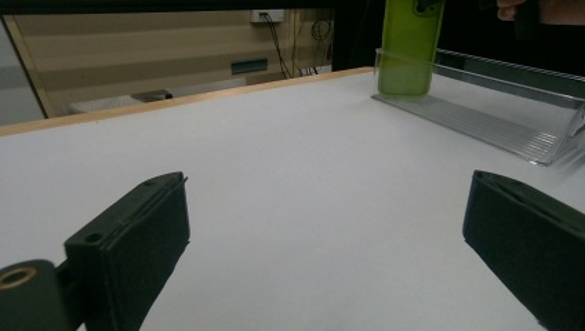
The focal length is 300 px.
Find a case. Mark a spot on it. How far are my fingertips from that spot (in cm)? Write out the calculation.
Where the fingertips would meet: pixel (318, 185), depth ≈ 11.4 cm
Case: pixel (410, 46), depth ≈ 43.6 cm
Ahead = object depth - fingertip depth = 43.6 - 11.4 = 32.2 cm
Right of the fingertips ≈ 16.2 cm
Down from the fingertips ≈ -18.2 cm
Distance = sqrt(ahead^2 + right^2 + down^2) = sqrt(32.2^2 + 16.2^2 + (-18.2)^2) = 40.4 cm
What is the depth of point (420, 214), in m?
0.24
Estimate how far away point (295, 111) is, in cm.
41.9
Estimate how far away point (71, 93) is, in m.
1.19
